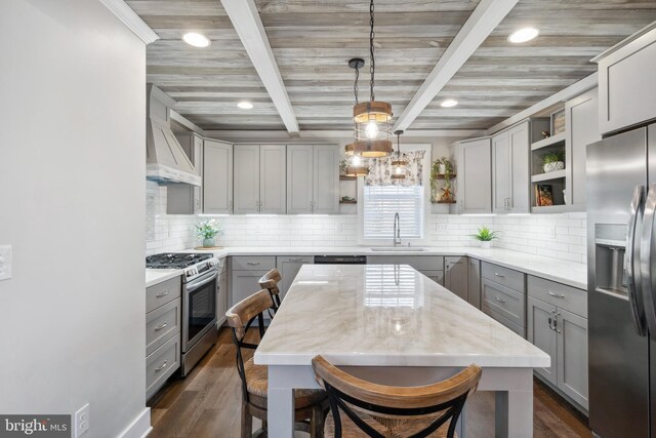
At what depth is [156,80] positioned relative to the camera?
9.45ft

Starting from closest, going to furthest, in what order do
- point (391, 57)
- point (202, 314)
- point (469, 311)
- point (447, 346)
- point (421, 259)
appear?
point (447, 346) → point (469, 311) → point (391, 57) → point (202, 314) → point (421, 259)

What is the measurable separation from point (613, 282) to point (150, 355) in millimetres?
2950

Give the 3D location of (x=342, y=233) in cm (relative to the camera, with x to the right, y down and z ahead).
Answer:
(21, 21, 470)

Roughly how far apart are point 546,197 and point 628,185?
5.59 ft

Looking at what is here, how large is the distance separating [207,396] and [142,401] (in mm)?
520

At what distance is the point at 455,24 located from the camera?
6.72 ft

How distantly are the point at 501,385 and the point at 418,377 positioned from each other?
0.27m

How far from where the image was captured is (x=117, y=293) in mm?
1794

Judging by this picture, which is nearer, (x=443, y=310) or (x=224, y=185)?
(x=443, y=310)

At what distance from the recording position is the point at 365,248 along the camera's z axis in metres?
4.48

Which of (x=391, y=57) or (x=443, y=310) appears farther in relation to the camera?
(x=391, y=57)

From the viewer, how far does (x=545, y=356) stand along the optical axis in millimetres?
1033

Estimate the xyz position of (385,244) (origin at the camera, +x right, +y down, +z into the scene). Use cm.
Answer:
(83, 37, 467)

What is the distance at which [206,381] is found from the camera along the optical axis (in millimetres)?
2729

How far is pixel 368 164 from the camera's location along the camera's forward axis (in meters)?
4.60

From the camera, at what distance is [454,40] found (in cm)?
219

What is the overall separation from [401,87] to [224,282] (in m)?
2.91

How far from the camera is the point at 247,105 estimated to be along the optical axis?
3.52 m

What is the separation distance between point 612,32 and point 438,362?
2.49m

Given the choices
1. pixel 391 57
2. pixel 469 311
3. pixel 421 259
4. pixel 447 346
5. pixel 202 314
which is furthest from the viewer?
pixel 421 259

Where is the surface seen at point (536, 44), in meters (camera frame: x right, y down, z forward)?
(1.46, -1.22, 2.29)
